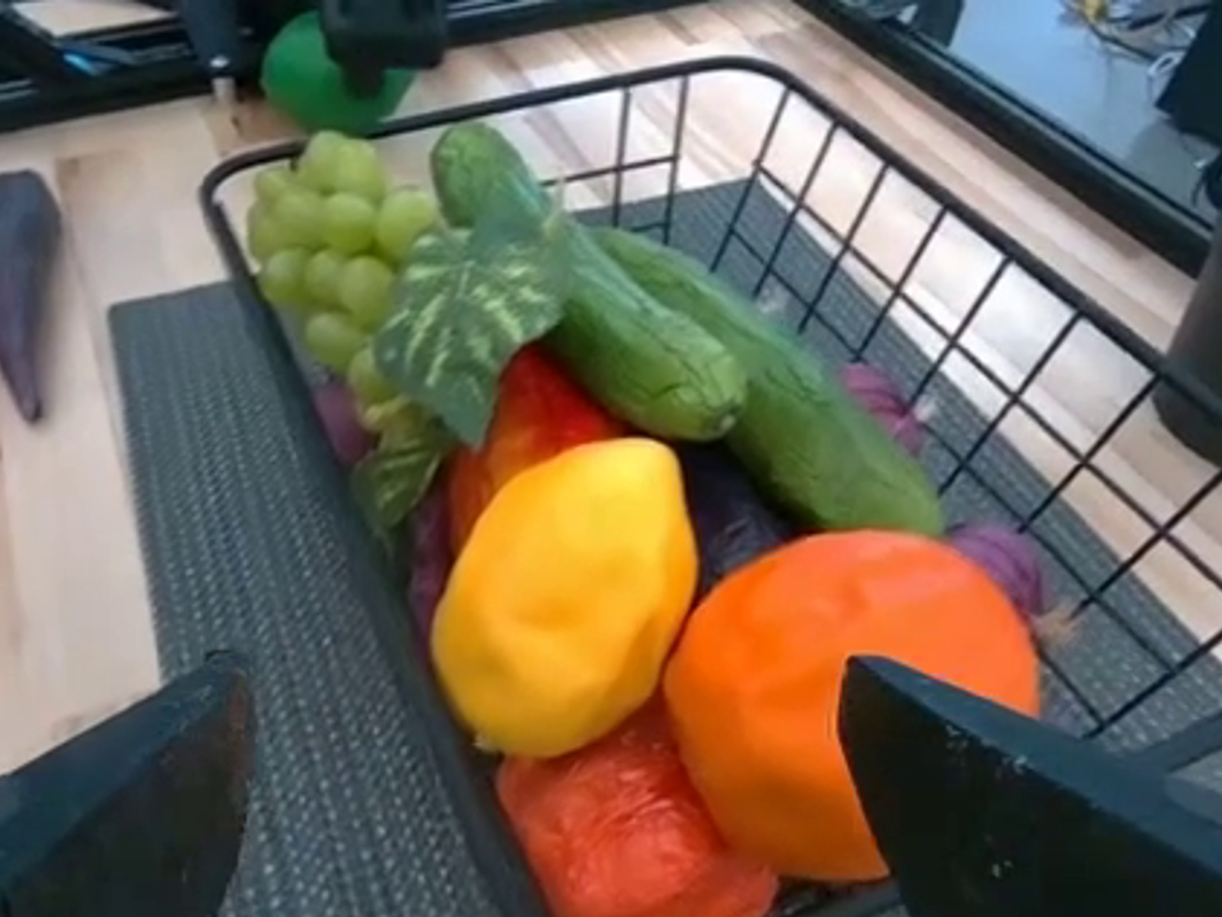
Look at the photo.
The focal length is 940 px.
Suppose the camera faces due south. Is the lemon at pixel (564, 593) on the east or west side of the orange at pixel (788, 697)?
1: east 2: west
-> 1
On a slide of this picture viewed from its reverse side, which way from the lemon at pixel (564, 593) is the orange at pixel (788, 697), left or right?
1: left 2: right
-> 1
